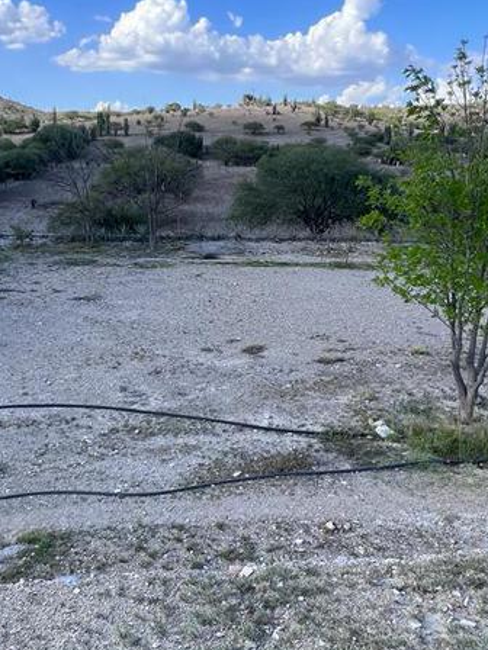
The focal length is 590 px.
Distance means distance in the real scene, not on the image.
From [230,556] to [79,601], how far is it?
1192 mm

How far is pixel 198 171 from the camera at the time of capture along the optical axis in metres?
28.9

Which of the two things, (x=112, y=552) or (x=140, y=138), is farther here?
(x=140, y=138)

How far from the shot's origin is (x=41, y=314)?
452 inches

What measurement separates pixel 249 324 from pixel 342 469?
542 cm

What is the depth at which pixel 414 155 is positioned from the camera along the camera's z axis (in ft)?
22.1

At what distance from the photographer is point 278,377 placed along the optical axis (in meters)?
8.67

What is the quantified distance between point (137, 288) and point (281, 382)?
6.45 m

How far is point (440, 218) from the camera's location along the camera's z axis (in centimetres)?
675

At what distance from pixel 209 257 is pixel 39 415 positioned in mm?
11358

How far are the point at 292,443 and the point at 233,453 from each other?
71cm

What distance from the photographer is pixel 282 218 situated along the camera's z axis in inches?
913

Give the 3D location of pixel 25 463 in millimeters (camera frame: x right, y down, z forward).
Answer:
(-2313, 1449, 6022)

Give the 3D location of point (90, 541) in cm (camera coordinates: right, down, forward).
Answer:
(-125, 173, 474)

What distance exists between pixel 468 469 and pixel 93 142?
34116mm

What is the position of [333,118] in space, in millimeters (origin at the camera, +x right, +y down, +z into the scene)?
(8521, -20531, 58180)

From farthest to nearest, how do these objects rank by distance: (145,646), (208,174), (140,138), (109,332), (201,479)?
(140,138), (208,174), (109,332), (201,479), (145,646)

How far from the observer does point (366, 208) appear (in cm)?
2350

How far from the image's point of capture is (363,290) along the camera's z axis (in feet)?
46.2

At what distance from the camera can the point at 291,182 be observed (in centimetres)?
2274

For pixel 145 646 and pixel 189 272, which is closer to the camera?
pixel 145 646

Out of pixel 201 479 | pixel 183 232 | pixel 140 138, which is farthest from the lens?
pixel 140 138

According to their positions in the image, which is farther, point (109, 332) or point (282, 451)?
point (109, 332)
